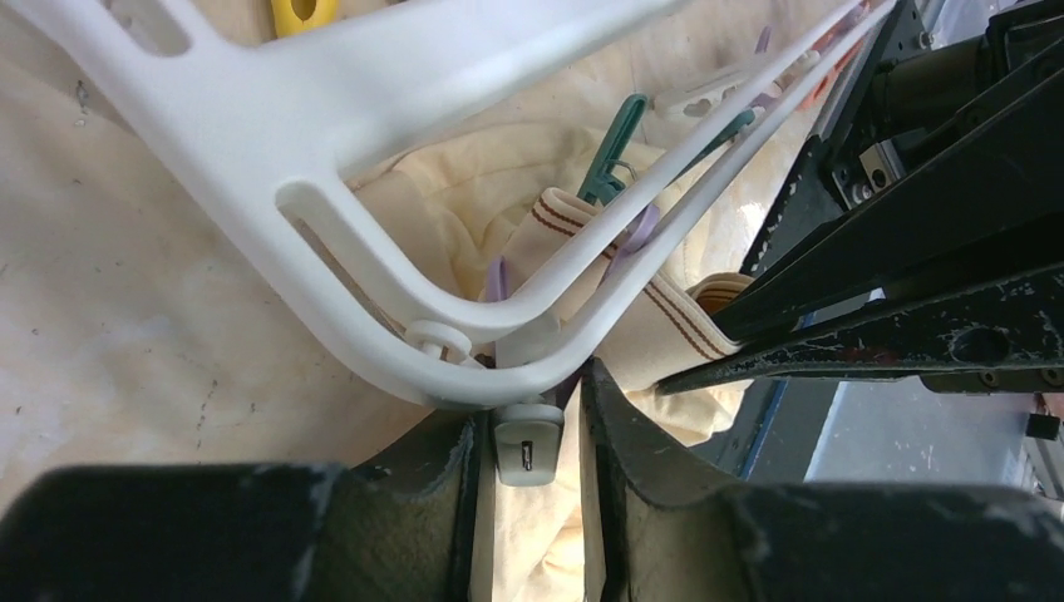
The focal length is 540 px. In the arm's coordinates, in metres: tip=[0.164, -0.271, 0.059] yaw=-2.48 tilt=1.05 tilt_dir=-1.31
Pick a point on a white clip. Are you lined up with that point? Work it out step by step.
White clip: pixel (526, 423)
Going straight down, the gripper lands at: (460, 362)
Error right in the picture ≈ -0.026 m, ignoring height (the point only appears right of the landing spot because of the viewpoint)
Error up in the picture ≈ -0.007 m
Picture right, in the arm's axes = (cos(yaw), sin(yaw)) = (cos(-2.48), sin(-2.48)) = (-0.789, -0.614)
Picture up, in the arm's axes = (-sin(yaw), cos(yaw)) = (0.614, -0.789)
Move = error right × picture right + error up × picture up = -0.026 × (-0.789, -0.614) + (-0.007) × (0.614, -0.789) = (0.016, 0.021) m
Goal = tip + move = (0.164, -0.271) + (0.016, 0.021) = (0.180, -0.250) m
Length of the move = √(0.016² + 0.021²) = 0.026 m
Lined up (within 0.02 m)? 0.026 ≥ 0.02, so no
